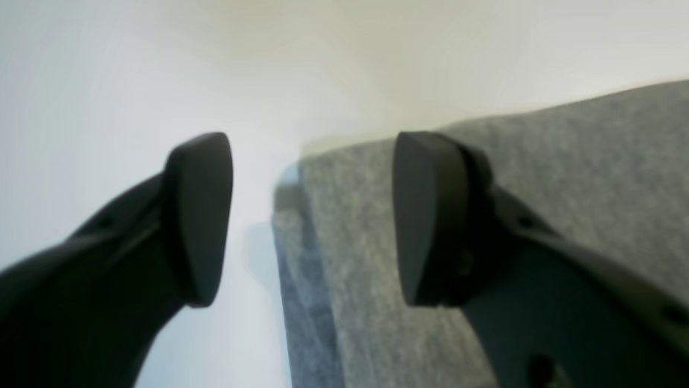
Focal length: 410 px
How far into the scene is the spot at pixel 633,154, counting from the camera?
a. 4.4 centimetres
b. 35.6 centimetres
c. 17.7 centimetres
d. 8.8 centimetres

c

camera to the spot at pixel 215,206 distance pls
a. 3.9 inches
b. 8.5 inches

a

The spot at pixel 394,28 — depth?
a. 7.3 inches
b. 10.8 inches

a

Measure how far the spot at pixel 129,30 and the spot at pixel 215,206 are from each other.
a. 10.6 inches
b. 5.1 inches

b

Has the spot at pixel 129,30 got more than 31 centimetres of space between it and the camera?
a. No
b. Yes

a

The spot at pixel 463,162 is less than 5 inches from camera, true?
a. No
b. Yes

b

